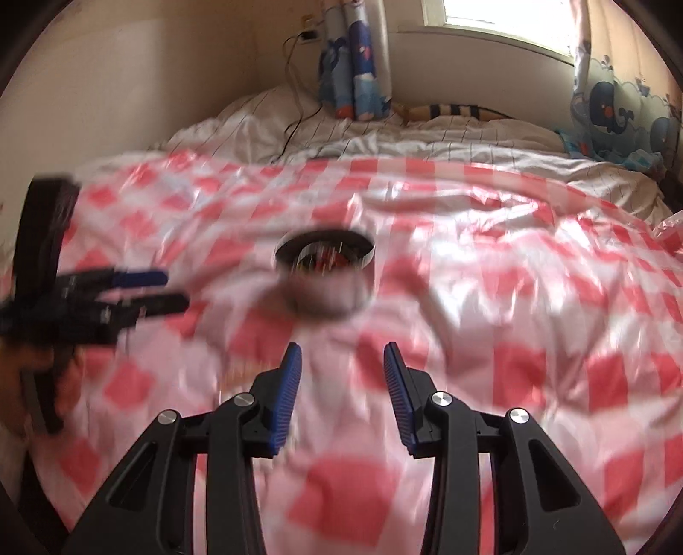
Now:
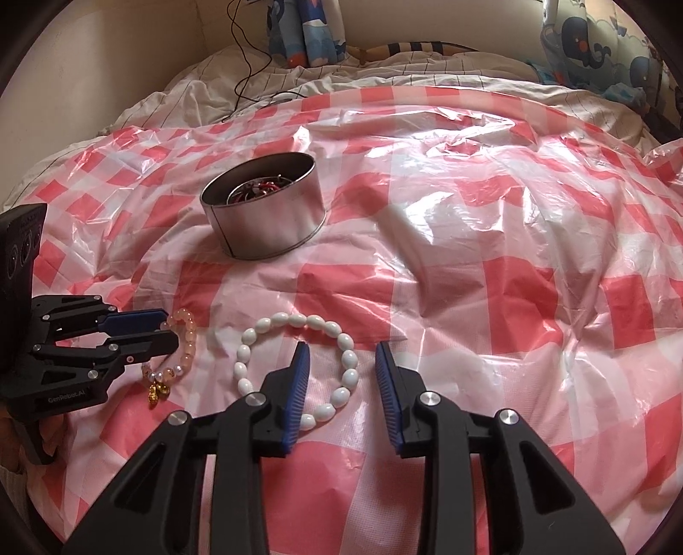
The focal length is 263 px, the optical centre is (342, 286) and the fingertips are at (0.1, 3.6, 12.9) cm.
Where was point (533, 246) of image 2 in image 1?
[533, 333]
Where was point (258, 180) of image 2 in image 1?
[321, 244]
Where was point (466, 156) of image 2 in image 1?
[492, 243]
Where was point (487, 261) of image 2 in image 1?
[497, 345]
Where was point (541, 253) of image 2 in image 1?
[538, 338]
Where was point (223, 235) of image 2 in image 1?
[291, 296]
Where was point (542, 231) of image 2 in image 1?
[542, 320]
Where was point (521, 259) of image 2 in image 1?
[522, 345]
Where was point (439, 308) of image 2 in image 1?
[458, 377]
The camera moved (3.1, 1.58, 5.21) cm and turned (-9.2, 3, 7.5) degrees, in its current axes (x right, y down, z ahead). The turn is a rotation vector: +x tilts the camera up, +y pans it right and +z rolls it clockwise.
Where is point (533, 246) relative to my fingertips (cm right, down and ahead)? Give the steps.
In image 1: (533, 333)
Lens distortion: too large to triangulate
Estimated depth ~ 13.5 cm
Right of the camera ~ 12.3 cm
Down from the camera ~ -2.5 cm
From the fingertips = (right, down, depth) - fingertips = (12.3, -2.5, 13.5) - (0.1, 3.6, 12.9) = (12.2, -6.1, 0.6) cm
Is that point where the fingertips would close? no
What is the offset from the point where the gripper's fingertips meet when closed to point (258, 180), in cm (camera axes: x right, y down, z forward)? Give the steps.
In image 1: (321, 244)
Lens distortion: too large to triangulate
Estimated depth ~ 21.7 cm
Right of the camera ~ -7.7 cm
Down from the camera ~ -9.6 cm
From the fingertips = (right, down, depth) - fingertips = (-7.7, -9.6, 21.7) - (0.1, 3.6, 12.9) = (-7.8, -13.2, 8.8) cm
Is that point where the fingertips would close? no
